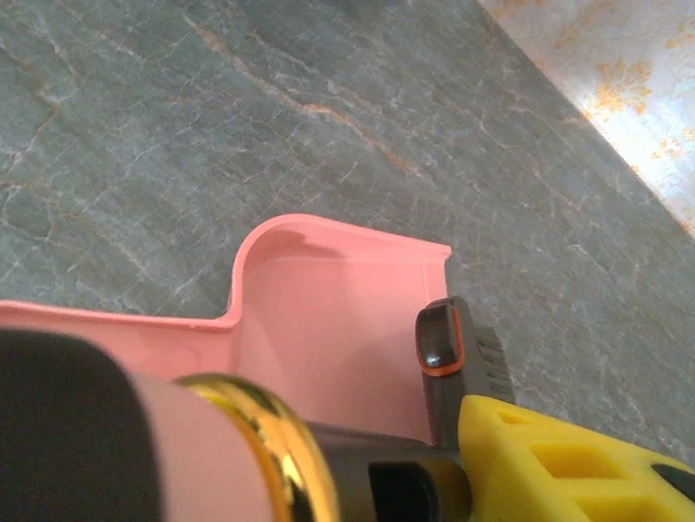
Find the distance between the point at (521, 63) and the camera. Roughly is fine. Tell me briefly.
It's about 16 in away.
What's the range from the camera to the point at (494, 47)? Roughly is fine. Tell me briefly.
I'd say 16 in.
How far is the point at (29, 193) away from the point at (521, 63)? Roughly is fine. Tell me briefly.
Roughly 17 in in a straight line.
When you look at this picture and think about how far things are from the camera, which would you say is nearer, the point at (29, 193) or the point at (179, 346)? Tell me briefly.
The point at (179, 346), I think.
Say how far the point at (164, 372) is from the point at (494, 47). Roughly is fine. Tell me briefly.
Around 16 in.
